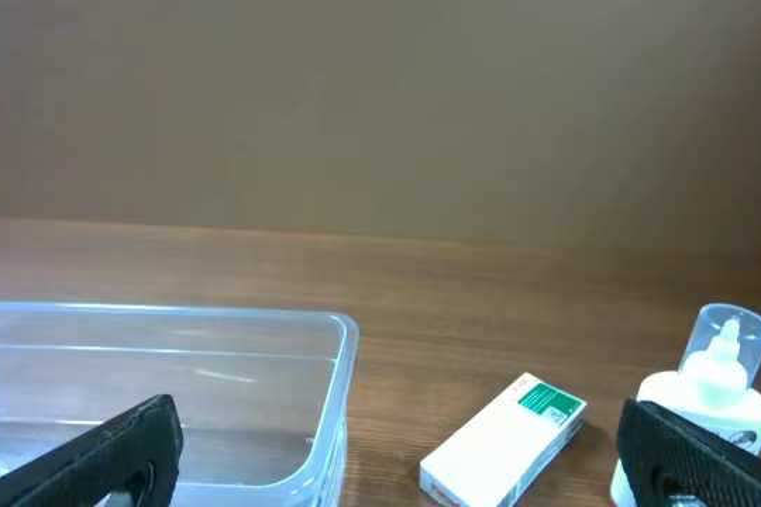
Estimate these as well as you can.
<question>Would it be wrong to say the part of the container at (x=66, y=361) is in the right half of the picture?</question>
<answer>Yes</answer>
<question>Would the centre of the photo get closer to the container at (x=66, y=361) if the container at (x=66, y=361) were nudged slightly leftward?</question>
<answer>No</answer>
